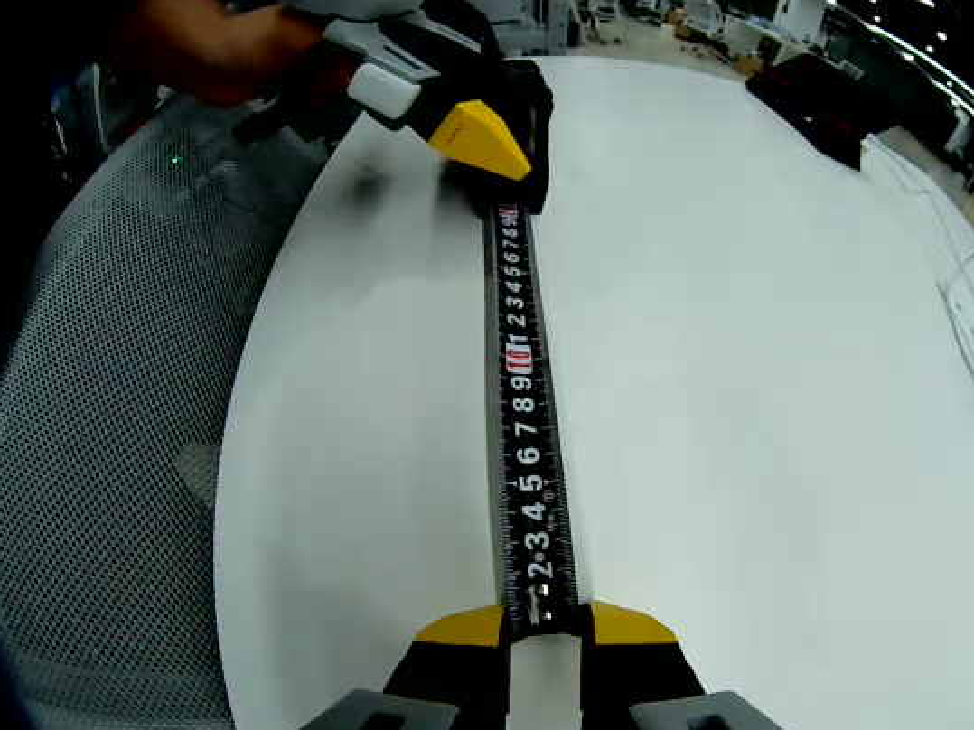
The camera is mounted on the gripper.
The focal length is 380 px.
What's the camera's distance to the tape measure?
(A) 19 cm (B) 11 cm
B
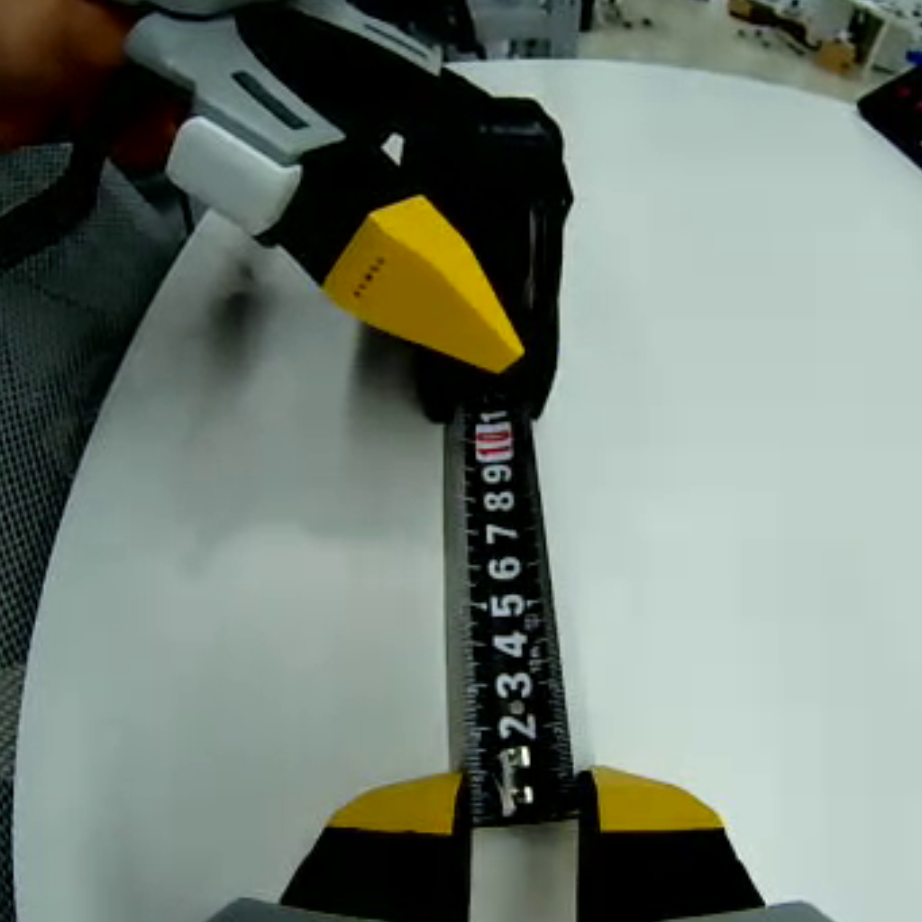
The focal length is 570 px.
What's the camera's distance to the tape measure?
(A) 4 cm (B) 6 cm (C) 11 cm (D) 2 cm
C
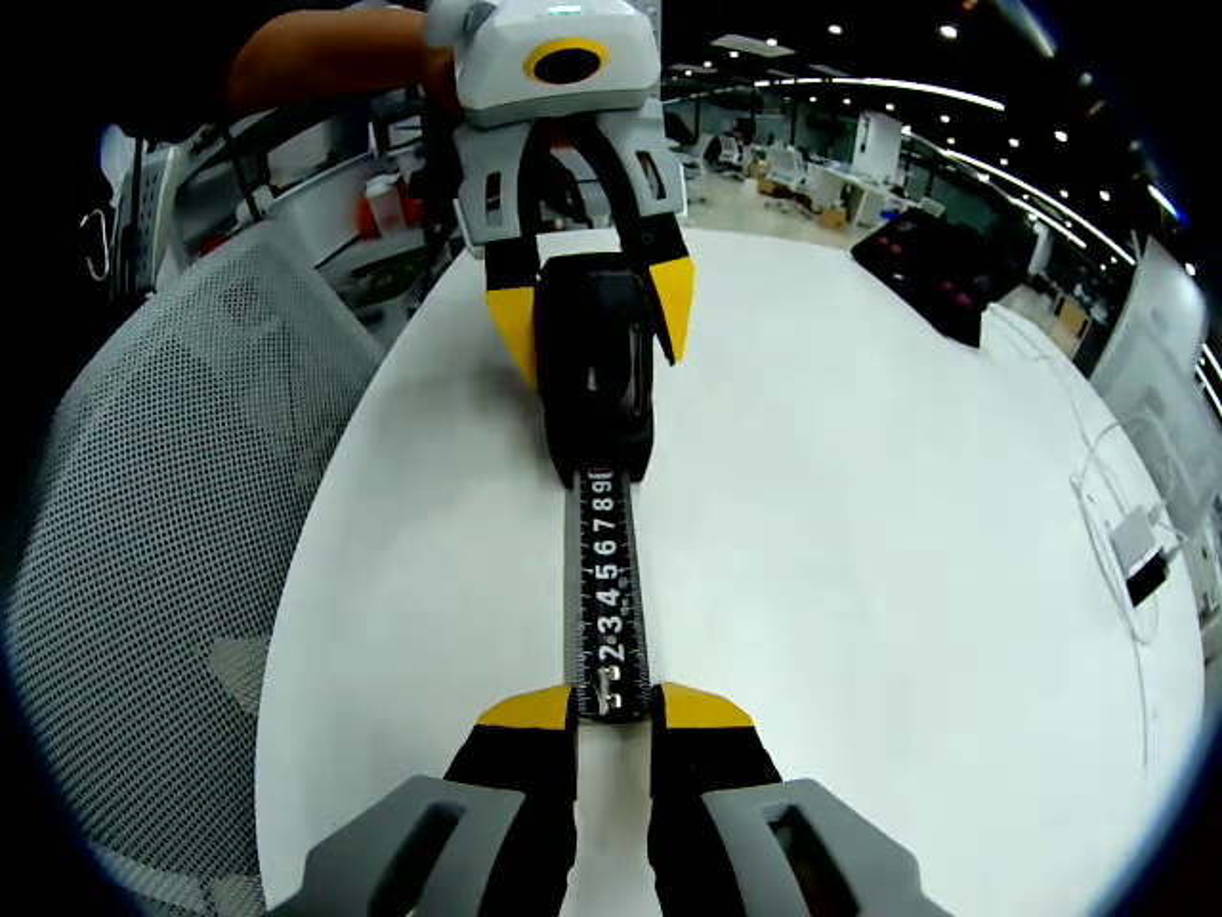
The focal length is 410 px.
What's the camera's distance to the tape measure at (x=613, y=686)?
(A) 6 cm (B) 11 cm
B
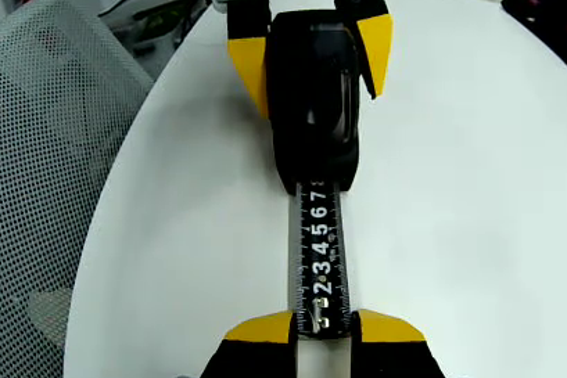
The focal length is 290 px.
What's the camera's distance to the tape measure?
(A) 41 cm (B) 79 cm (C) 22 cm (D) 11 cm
D
